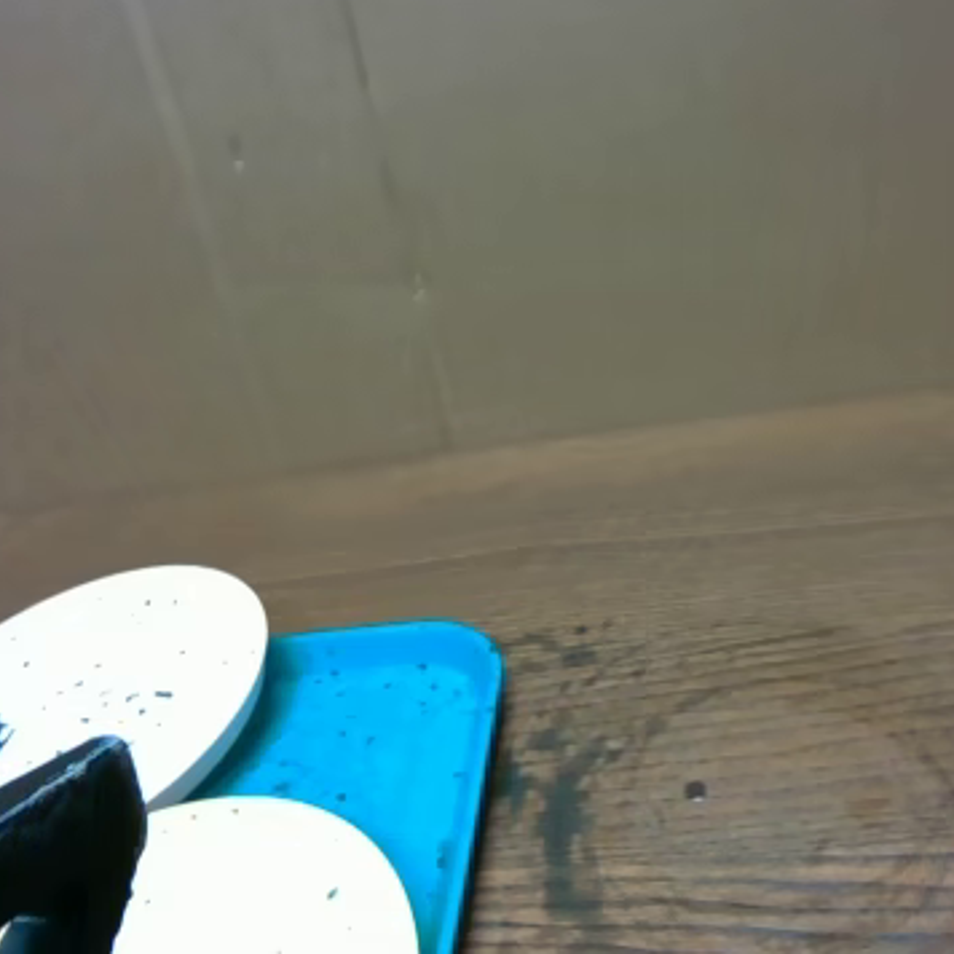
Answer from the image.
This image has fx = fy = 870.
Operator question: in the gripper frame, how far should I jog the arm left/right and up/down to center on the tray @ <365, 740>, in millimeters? left 82 mm, down 192 mm
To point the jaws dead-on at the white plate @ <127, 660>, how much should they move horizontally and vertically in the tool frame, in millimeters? left 217 mm, down 199 mm
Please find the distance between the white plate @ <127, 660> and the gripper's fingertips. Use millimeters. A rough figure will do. 409 mm
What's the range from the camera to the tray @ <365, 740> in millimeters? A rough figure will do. 376 mm
